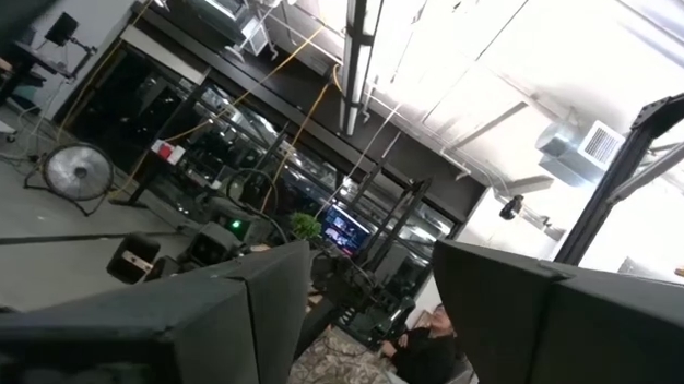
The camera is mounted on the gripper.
1. Tell me which of the point at x=451, y=48 and the point at x=166, y=123 sits nearer to the lens.
(1) the point at x=166, y=123
(2) the point at x=451, y=48
2
2. the depth at the point at x=387, y=120?
(1) 5.16 m
(2) 3.50 m
1
3. How far off is the point at x=496, y=207 from whoever took this picture?
(1) 4.78 m
(2) 6.83 m
1
